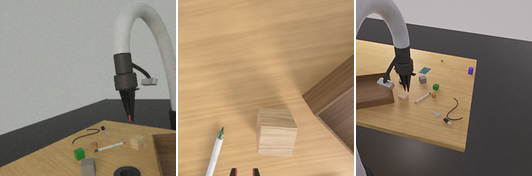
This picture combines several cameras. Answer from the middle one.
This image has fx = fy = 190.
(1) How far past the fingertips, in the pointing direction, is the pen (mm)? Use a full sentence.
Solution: The pen lies ahead of the gripper tips, along the gripper axis, by 76 millimeters.
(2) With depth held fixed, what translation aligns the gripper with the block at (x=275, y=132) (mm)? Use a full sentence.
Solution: Pointing the fingers straight at the block at (x=275, y=132) calls for a shift of 30 millimeters right and 1 millimeter up.
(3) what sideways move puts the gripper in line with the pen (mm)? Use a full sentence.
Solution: The left/right displacement of the pen relative to the tool tip is 41 millimeters left.
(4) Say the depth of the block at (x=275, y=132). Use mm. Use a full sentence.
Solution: The depth of the block at (x=275, y=132) is 182 millimeters.
